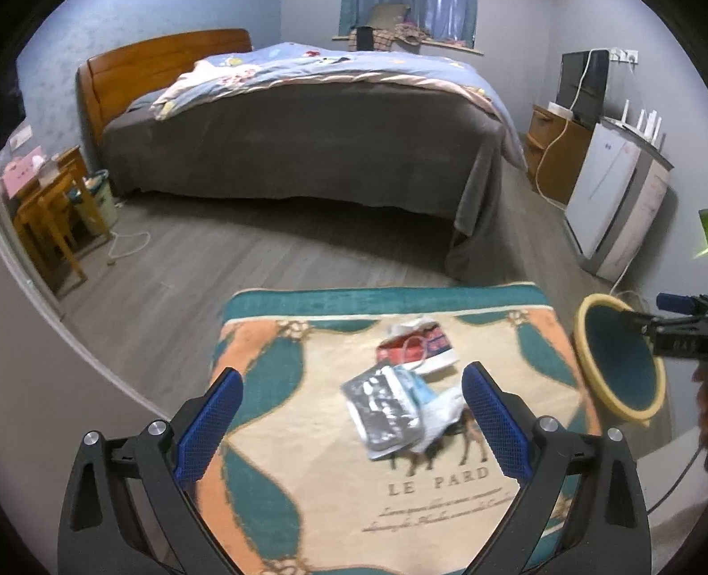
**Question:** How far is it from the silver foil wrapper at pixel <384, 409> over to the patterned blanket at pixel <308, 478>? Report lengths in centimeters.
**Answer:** 10.9

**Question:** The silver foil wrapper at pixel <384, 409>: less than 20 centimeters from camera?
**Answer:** nope

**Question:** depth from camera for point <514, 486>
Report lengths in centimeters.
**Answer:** 20.6

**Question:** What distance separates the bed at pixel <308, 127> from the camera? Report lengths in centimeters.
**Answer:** 66.5

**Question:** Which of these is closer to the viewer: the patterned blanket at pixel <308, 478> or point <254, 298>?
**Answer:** patterned blanket at pixel <308, 478>

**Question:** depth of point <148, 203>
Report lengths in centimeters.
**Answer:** 108.4

